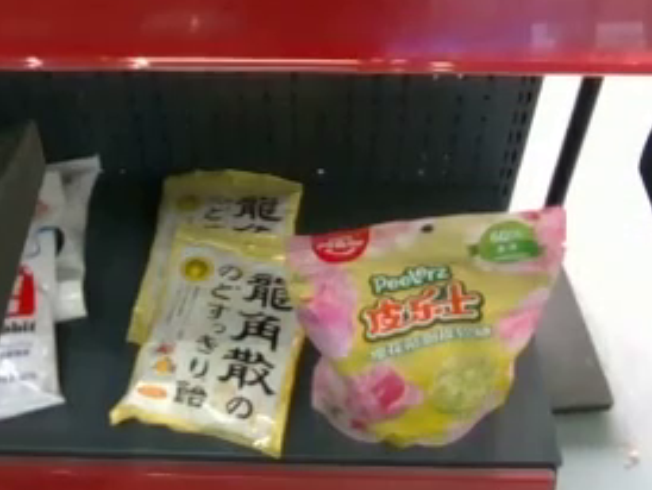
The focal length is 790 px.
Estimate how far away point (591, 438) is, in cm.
123.1
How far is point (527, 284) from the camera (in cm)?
51.2
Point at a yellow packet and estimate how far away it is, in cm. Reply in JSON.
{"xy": [215, 369], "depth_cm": 61.8}
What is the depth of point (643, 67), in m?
0.28
